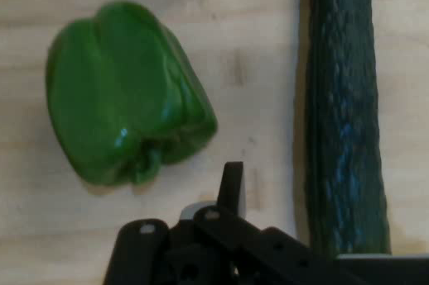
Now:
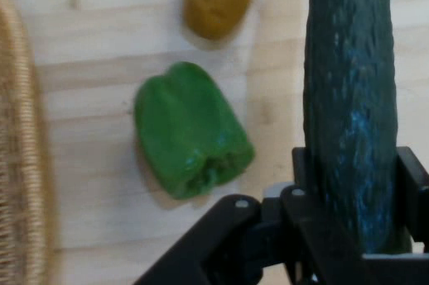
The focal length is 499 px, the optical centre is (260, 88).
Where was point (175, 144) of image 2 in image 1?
[99, 118]
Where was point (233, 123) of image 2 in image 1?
[183, 90]
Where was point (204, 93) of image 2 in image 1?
[144, 46]
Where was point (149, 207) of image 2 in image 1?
[77, 192]
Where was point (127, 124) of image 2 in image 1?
hidden
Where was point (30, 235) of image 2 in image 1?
out of view
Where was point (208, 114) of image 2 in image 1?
[147, 76]
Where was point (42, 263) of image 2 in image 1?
out of view
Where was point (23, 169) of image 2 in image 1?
out of view
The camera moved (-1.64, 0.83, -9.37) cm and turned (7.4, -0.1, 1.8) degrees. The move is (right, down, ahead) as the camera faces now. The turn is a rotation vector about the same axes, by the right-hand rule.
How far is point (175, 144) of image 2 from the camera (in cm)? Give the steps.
In image 1: (99, 118)
Lens distortion: small
With the camera's turn undone = (99, 118) rotated by (-7.4, 0.1, -1.8) degrees = (99, 189)
Shift in x = 99 − 175 = -76 px
Pixels from centre = 99 − 260 = -161 px
Depth = (focal length × move right − pixels from centre × move ahead) / shift = (499 × (-1.64) − (-161) × (-9.37)) / (-76) = (-818.36 − 1508.57) / (-76) = -2326.93 / (-76) = 30.6 cm
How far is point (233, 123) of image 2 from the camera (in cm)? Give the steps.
In image 1: (183, 90)
Lens distortion: small
With the camera's turn undone = (183, 90) rotated by (-7.4, 0.1, -1.8) degrees = (184, 157)
Shift in x = 184 − 233 = -49 px
Pixels from centre = 184 − 260 = -76 px
Depth = (focal length × move right − pixels from centre × move ahead) / shift = (499 × (-1.64) − (-76) × (-9.37)) / (-49) = (-818.36 − 712.12) / (-49) = -1530.48 / (-49) = 31.2 cm
